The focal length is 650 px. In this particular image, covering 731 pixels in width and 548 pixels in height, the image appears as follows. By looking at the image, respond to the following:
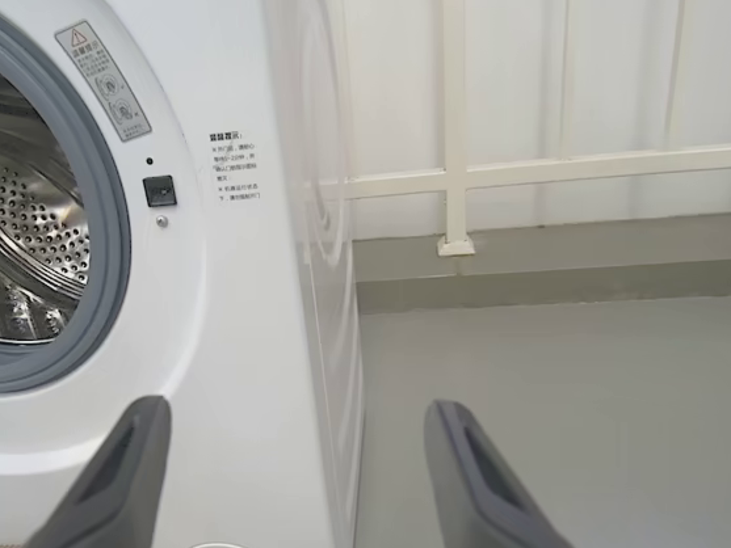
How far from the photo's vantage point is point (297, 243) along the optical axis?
449 millimetres

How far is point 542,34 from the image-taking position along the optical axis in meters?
1.175

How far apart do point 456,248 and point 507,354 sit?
25.4 cm

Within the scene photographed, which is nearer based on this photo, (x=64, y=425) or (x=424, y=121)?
(x=64, y=425)

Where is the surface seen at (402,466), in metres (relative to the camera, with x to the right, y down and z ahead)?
(0.046, 0.248, 0.843)

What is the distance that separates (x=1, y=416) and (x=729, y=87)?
1222 millimetres

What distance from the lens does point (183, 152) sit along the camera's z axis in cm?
43.0

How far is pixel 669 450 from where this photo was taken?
84.8 cm

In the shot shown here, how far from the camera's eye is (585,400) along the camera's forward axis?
0.956 metres

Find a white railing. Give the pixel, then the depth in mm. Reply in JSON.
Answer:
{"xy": [687, 154], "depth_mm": 1206}

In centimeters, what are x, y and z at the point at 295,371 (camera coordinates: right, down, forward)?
(-5.2, 7.2, 47.8)

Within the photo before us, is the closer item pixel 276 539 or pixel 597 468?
pixel 276 539

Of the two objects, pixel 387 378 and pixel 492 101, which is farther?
pixel 492 101

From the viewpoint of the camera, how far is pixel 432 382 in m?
1.017

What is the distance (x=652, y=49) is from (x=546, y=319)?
1.591 ft

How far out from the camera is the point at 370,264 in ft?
4.131

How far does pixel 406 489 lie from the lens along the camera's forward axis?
80.0 cm

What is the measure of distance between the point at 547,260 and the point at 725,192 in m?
0.375
